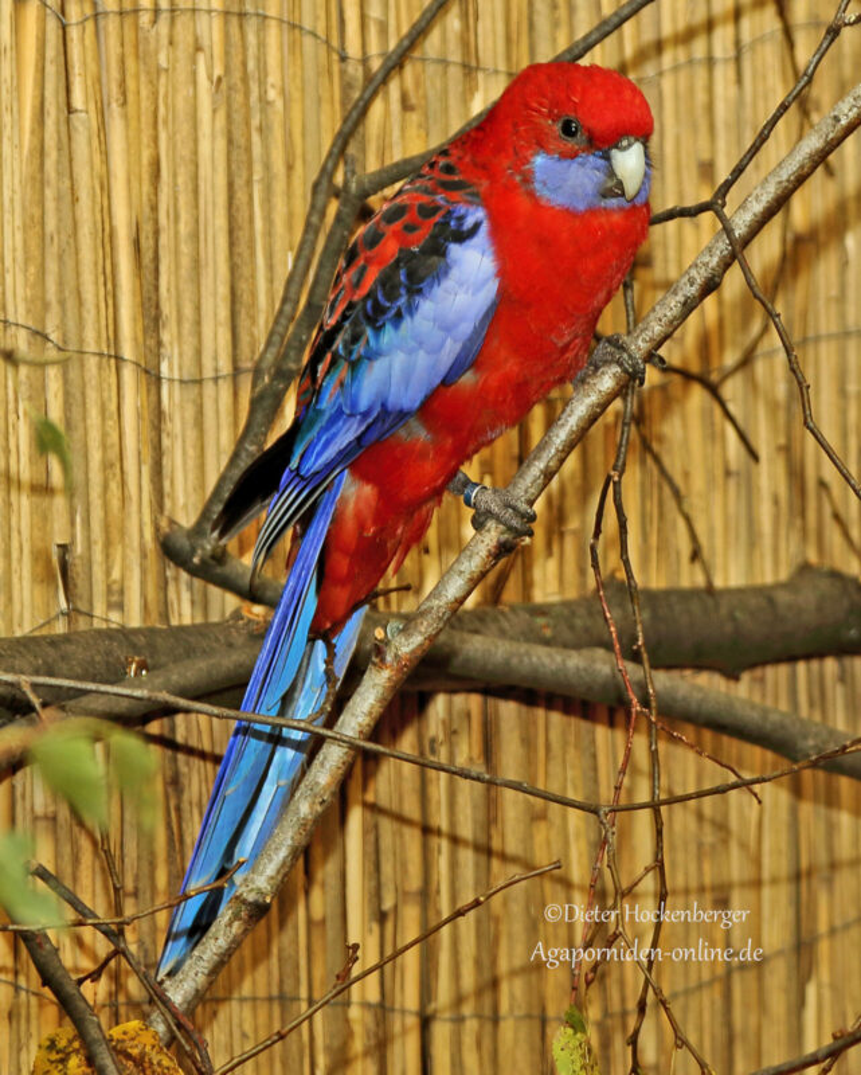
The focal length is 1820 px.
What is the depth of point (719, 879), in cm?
77.6
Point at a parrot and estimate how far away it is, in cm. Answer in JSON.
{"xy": [419, 398], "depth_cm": 62.3}
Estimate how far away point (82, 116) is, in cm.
65.9
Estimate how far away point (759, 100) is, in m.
0.785
